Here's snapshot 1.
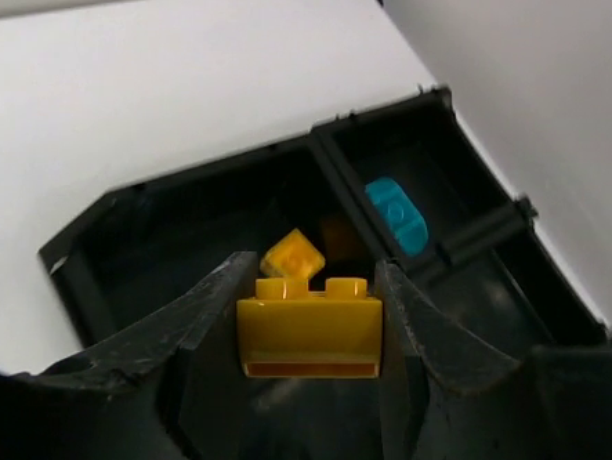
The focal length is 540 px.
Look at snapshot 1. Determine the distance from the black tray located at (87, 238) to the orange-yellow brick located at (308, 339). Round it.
Around 24 cm, point to point.
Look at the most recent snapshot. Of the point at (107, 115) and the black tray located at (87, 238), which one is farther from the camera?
My answer is the point at (107, 115).
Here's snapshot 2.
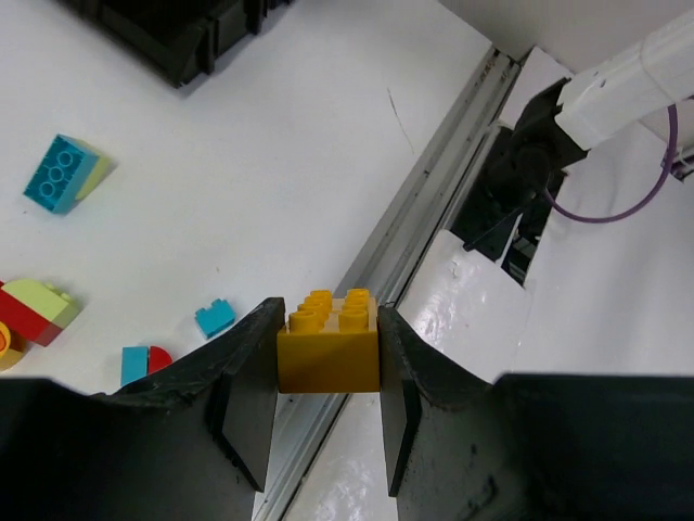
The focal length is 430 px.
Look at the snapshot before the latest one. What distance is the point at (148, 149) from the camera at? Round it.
It's 41 cm away.
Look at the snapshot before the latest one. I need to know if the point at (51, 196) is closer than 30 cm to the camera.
No
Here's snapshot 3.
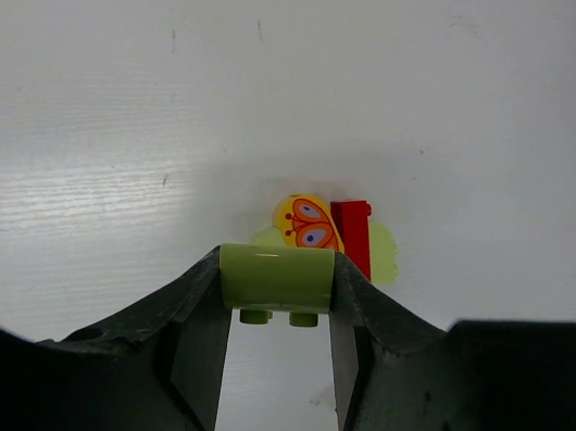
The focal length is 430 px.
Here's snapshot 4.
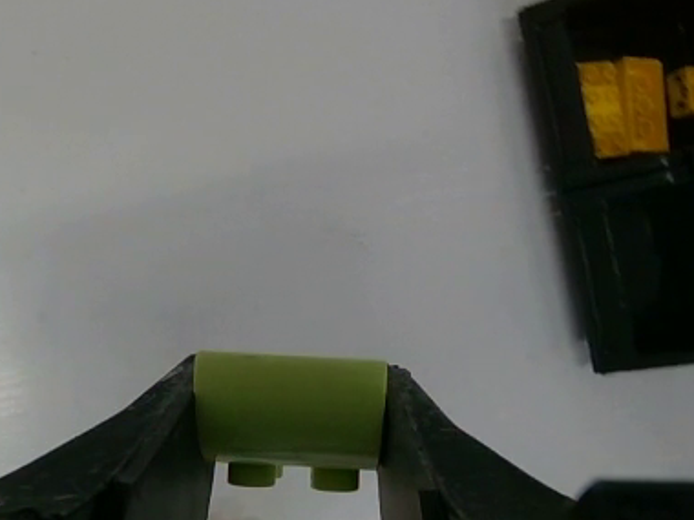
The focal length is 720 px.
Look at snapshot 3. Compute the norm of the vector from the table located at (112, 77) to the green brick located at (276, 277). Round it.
I get 24 cm.
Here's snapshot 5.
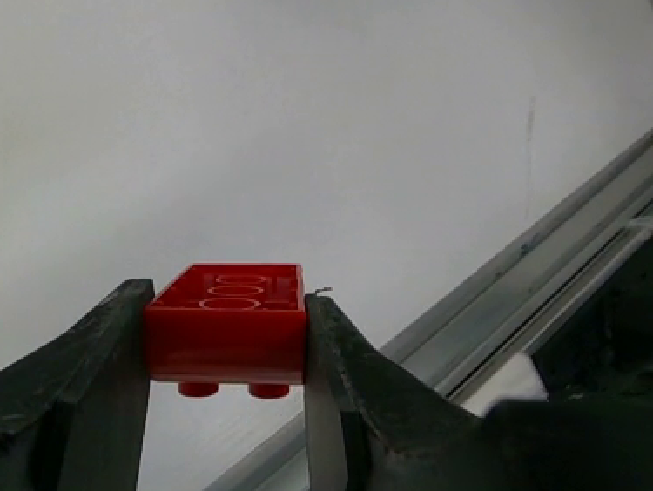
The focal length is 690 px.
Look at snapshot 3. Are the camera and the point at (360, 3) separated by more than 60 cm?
No
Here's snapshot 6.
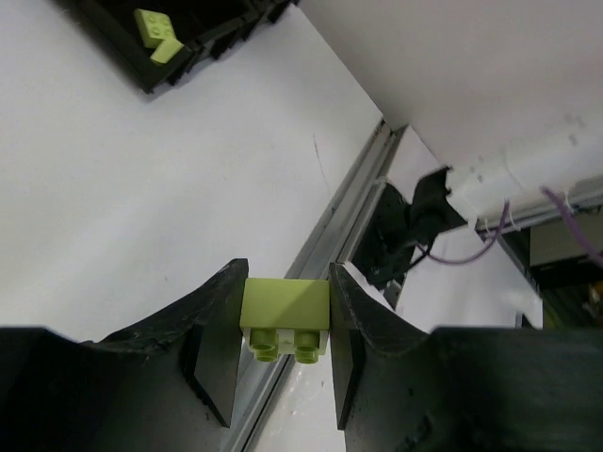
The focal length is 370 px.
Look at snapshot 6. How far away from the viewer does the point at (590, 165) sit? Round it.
I'd say 38 cm.
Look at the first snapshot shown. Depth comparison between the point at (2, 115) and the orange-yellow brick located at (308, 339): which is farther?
I'd go with the point at (2, 115).
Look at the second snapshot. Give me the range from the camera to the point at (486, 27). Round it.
Approximately 68 cm.
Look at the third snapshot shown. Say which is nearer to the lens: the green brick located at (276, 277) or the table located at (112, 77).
Should be the green brick.
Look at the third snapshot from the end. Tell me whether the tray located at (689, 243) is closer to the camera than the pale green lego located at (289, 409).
No
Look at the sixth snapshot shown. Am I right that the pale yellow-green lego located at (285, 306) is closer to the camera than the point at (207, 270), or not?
Yes
